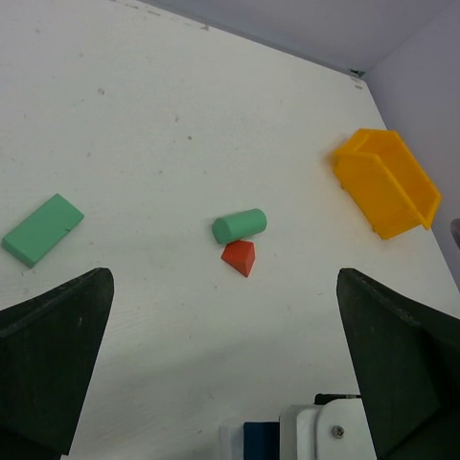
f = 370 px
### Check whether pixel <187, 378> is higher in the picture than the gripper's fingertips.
No.

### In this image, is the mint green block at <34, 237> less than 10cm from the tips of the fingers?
No.

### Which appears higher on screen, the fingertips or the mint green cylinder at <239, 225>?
The mint green cylinder at <239, 225>.

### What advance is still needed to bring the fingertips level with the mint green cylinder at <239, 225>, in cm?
20cm.

